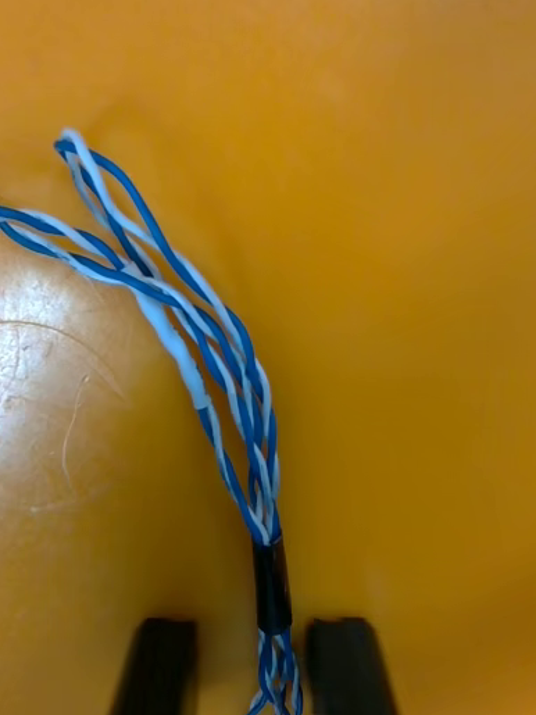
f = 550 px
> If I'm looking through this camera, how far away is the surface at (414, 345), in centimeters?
Around 7.9 centimeters
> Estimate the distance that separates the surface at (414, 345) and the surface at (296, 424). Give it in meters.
Around 0.021 meters
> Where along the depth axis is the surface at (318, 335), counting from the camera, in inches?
Around 3.1 inches
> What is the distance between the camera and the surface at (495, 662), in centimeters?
Around 10.0 centimeters
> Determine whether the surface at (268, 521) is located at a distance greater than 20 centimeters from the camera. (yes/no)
No
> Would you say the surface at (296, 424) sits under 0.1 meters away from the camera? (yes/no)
Yes
